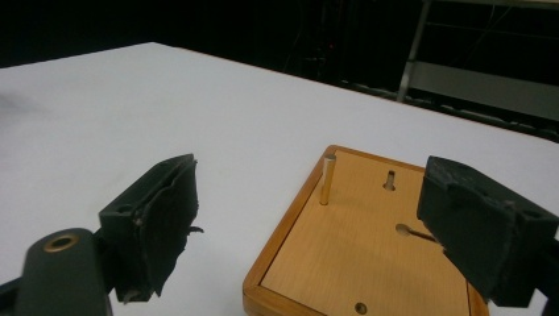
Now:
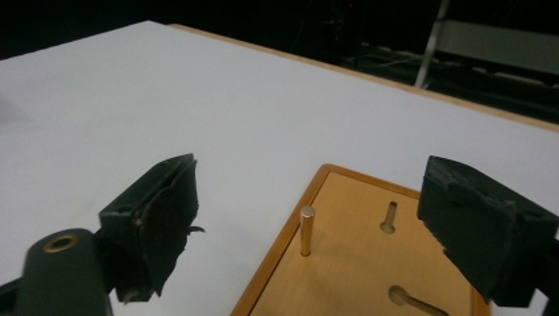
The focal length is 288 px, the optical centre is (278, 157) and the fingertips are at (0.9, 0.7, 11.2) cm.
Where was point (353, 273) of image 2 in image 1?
[365, 216]
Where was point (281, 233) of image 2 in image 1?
[300, 191]
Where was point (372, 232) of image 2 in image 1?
[377, 190]
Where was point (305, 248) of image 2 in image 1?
[323, 199]
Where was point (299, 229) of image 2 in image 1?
[316, 187]
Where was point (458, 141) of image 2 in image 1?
[439, 138]
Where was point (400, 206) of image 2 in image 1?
[397, 173]
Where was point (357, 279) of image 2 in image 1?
[369, 220]
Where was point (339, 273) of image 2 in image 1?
[353, 216]
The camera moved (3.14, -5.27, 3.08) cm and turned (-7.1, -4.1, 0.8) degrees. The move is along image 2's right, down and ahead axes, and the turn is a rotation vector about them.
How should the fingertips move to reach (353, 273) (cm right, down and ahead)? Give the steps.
Same point in image 1: (365, 216)
Lens distortion: small
Without the rotation = (365, 216) rotated by (7.1, 4.1, -0.8) degrees = (387, 179)
Shift in y = 179 − 273 = -94 px
Pixels from centre = 179 − 157 = 22 px
Depth = (focal length × move down − pixels from centre × move ahead) ÷ shift = (288 × (-5.27) − 22 × 3.08) ÷ (-94) = (-1517.76 − 67.76) ÷ (-94) = -1585.52 ÷ (-94) = 16.9 cm
Right of the camera = (x − centre x) × depth ÷ focal length = (353 − 278) × 16.9 ÷ 288 = 4.4 cm
Down from the camera = (y − centre y) × depth ÷ focal length = (273 − 157) × 16.9 ÷ 288 = 6.8 cm
From the fingertips = (right, down, depth) − fingertips = (4.4, 6.8, 16.9) − (0.9, 0.7, 11.2) = (3.5, 6.1, 5.7) cm
Would closing now pinch that exact spot? no
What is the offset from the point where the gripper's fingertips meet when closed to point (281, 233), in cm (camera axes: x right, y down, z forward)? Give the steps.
Same point in image 1: (300, 191)
Lens distortion: small
Without the rotation = (300, 191) rotated by (7.1, 4.1, -0.8) degrees = (321, 155)
Shift in y = 155 − 233 = -78 px
Pixels from centre = 155 − 157 = -2 px
Depth = (focal length × move down − pixels from centre × move ahead) ÷ shift = (288 × (-5.27) − (-2) × 3.08) ÷ (-78) = (-1517.76 − (-6.16)) ÷ (-78) = -1511.6 ÷ (-78) = 19.4 cm
Right of the camera = (x − centre x) × depth ÷ focal length = (281 − 278) × 19.4 ÷ 288 = 0.2 cm
Down from the camera = (y − centre y) × depth ÷ focal length = (233 − 157) × 19.4 ÷ 288 = 5.1 cm
From the fingertips = (right, down, depth) − fingertips = (0.2, 5.1, 19.4) − (0.9, 0.7, 11.2) = (-0.7, 4.4, 8.2) cm
Would closing now pinch that exact spot? no
